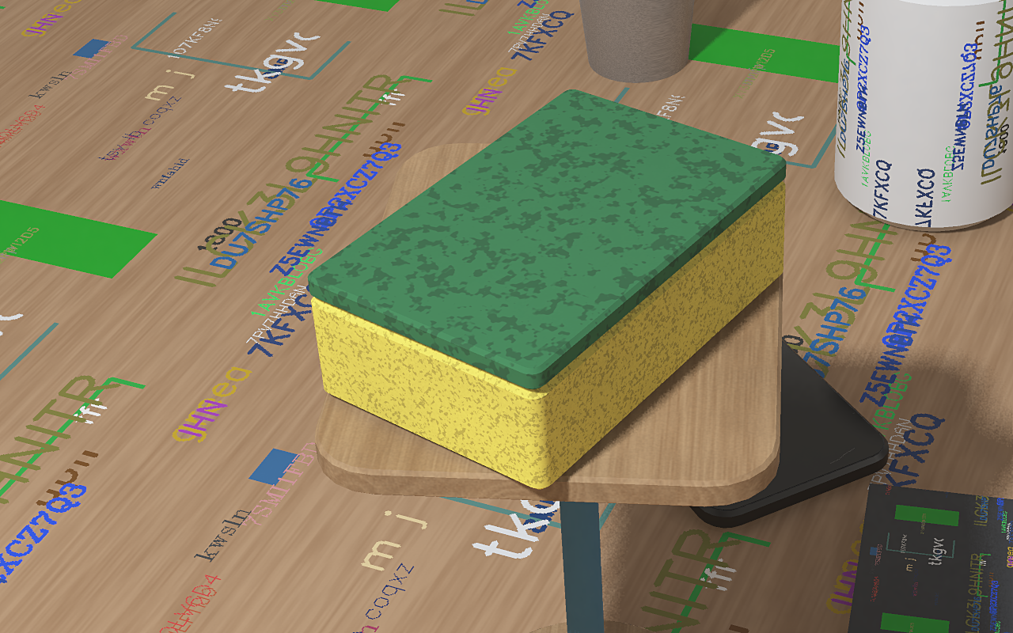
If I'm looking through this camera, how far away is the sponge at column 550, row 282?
Its depth is about 17.9 inches.
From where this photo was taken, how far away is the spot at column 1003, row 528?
About 25.8 inches.
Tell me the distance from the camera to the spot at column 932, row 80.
Estimated at 30.5 inches.
